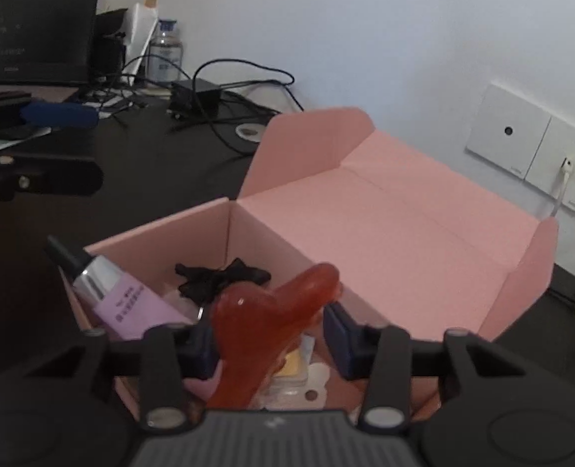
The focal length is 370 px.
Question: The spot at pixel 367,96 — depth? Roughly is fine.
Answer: Roughly 19in.

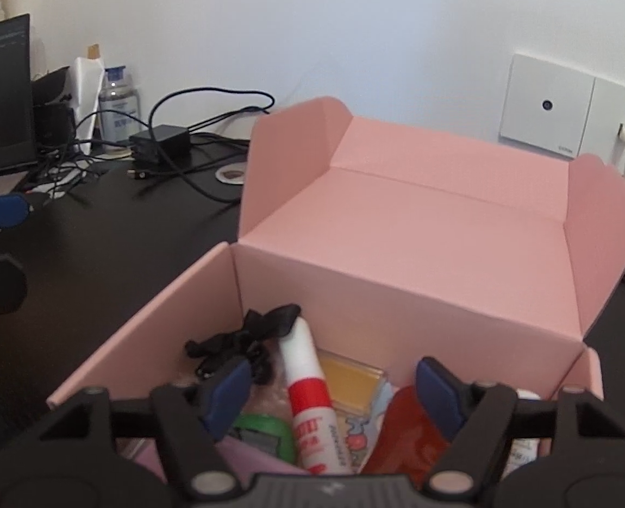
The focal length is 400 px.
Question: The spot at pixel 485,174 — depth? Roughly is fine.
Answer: Roughly 10in.

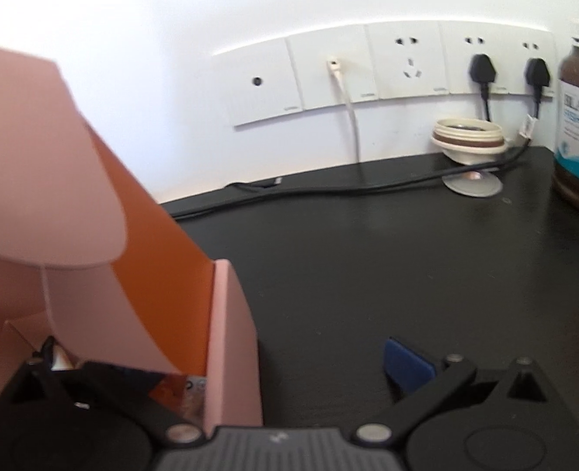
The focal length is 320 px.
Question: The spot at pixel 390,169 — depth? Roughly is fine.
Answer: Roughly 13in.

